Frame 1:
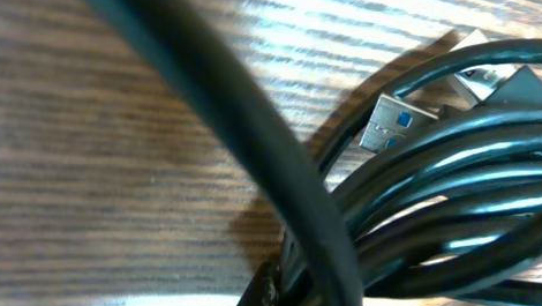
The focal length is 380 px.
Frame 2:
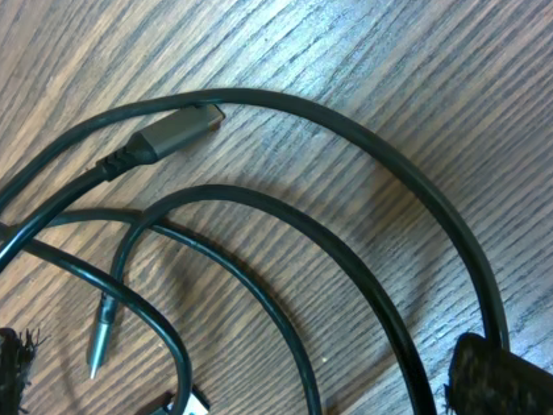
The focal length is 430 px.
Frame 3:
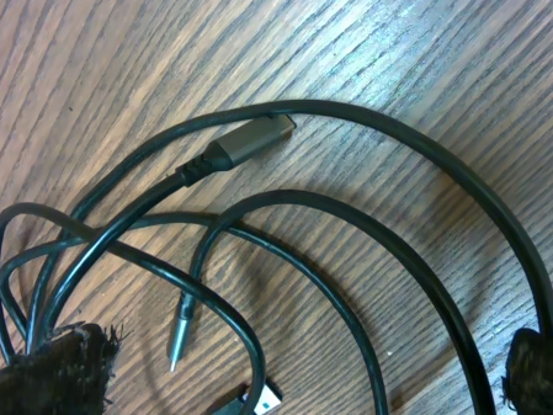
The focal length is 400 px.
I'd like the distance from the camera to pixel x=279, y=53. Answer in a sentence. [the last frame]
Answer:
Seen from the camera, pixel x=279, y=53 lies at a depth of 0.140 m.
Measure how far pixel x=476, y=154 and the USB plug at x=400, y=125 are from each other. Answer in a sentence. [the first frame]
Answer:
A straight line from pixel x=476, y=154 to the USB plug at x=400, y=125 would be 0.017 m long.
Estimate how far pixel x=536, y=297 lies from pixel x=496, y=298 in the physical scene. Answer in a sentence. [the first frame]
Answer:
The estimated distance from pixel x=536, y=297 to pixel x=496, y=298 is 0.008 m.
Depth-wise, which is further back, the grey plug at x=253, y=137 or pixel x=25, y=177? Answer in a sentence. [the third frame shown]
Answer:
Of the two, the grey plug at x=253, y=137 and pixel x=25, y=177, the farther is pixel x=25, y=177.
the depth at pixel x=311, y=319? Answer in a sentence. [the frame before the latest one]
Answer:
The camera's distance to pixel x=311, y=319 comes out to 0.153 m.
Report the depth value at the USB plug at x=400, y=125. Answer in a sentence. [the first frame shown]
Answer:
The distance between the lens and the USB plug at x=400, y=125 is 0.080 m.
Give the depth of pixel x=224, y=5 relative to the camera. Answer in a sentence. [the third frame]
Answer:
Looking through the camera, pixel x=224, y=5 is about 0.143 m away.
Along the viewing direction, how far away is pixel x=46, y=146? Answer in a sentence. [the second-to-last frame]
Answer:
Looking through the camera, pixel x=46, y=146 is about 0.156 m away.
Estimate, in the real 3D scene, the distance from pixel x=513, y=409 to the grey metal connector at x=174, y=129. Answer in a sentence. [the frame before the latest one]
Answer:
Pixel x=513, y=409 and the grey metal connector at x=174, y=129 are 0.107 m apart.
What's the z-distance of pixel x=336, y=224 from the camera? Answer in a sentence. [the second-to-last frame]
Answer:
Measured from the camera, pixel x=336, y=224 is 0.144 m away.
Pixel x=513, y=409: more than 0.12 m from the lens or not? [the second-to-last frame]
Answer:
no
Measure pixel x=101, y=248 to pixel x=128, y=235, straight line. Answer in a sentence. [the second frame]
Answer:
The segment joining pixel x=101, y=248 and pixel x=128, y=235 has a length of 0.016 m.
